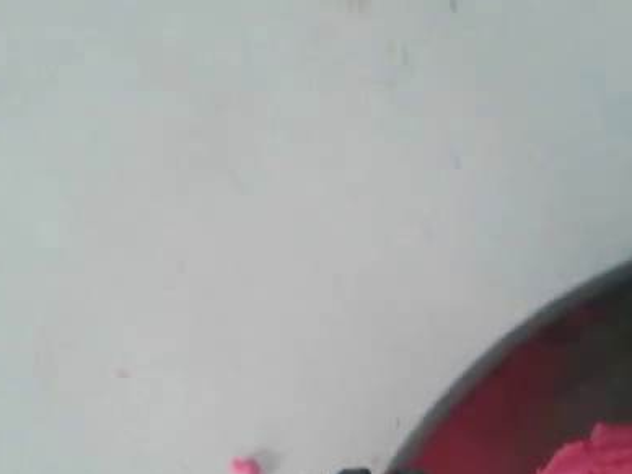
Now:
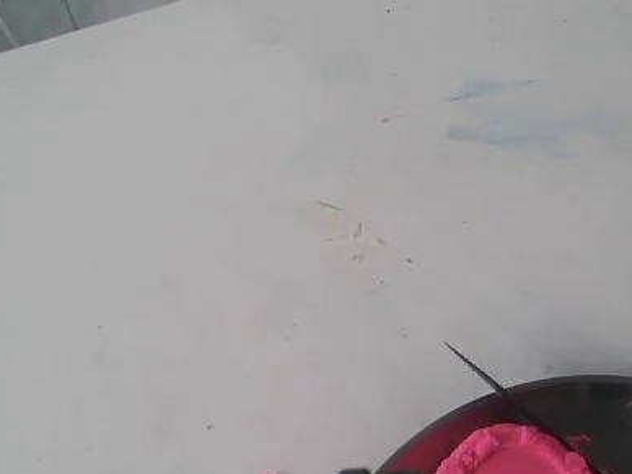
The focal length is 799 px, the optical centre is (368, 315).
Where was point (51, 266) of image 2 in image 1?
out of view
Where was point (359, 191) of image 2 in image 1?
out of view
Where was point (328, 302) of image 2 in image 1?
[308, 116]
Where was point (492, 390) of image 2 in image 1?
[618, 262]
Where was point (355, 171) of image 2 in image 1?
out of view
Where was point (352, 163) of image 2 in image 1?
out of view
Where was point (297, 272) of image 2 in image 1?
[247, 64]
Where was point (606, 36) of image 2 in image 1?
out of view
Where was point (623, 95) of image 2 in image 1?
out of view
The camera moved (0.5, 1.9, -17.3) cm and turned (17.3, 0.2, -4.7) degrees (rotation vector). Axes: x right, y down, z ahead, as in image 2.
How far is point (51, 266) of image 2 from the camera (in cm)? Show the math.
Same point in image 1: out of view, so can't triangulate
Depth by eye ≈ 42.4 cm
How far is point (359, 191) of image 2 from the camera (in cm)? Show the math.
Same point in image 1: out of view, so can't triangulate
Depth by eye ≈ 45.1 cm
